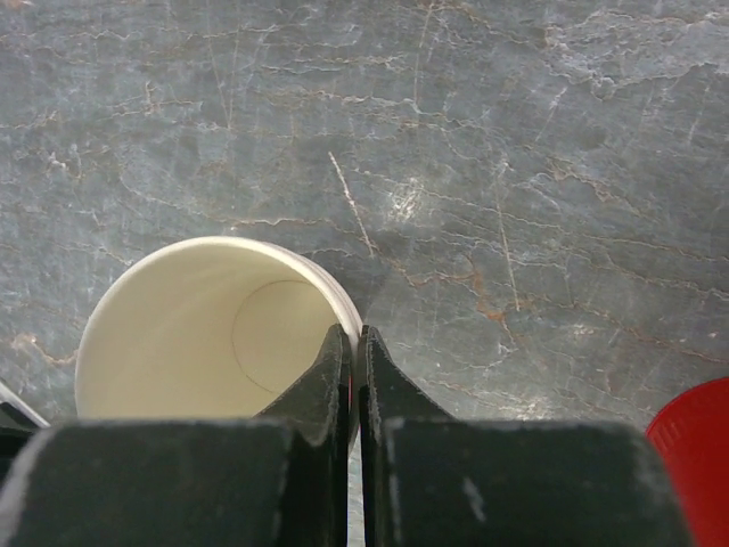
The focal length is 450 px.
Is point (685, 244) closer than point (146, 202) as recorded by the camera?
Yes

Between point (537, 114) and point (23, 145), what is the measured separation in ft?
1.30

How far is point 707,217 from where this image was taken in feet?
0.69

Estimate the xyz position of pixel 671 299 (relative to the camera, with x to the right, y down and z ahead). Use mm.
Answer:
(154, 12, 220)

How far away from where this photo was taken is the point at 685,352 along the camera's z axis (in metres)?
0.22

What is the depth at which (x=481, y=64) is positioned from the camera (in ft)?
0.77

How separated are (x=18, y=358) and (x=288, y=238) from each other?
12.29 inches

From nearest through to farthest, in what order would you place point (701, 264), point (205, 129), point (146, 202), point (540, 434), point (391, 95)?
1. point (540, 434)
2. point (701, 264)
3. point (391, 95)
4. point (205, 129)
5. point (146, 202)

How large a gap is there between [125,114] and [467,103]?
0.806 feet

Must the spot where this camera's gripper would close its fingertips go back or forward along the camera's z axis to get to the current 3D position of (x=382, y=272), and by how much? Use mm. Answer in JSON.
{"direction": "forward", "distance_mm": 123}

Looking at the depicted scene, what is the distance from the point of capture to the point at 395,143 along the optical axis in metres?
0.26

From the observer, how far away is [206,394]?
7.10 inches

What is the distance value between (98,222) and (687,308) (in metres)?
0.40

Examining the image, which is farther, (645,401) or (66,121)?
(66,121)

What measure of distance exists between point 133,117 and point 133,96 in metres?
0.01

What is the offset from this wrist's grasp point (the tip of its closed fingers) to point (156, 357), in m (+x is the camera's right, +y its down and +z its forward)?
(-0.072, 0.009, 0.011)

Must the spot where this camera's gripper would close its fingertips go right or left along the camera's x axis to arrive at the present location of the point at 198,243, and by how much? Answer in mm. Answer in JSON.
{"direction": "left", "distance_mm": 47}

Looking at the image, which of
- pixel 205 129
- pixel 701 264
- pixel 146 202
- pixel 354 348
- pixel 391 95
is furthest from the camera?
pixel 146 202

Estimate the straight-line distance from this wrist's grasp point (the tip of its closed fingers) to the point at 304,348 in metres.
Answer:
0.07

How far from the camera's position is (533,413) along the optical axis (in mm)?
252

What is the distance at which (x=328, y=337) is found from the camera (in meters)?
0.13

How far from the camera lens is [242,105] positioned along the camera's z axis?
0.29 metres

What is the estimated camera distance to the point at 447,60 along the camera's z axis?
0.790 ft

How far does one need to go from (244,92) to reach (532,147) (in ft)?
0.59

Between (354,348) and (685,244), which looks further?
(685,244)

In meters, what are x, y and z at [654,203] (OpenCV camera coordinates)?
(0.144, -0.035, 0.217)

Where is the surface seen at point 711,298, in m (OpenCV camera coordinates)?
(0.170, 0.011, 0.215)
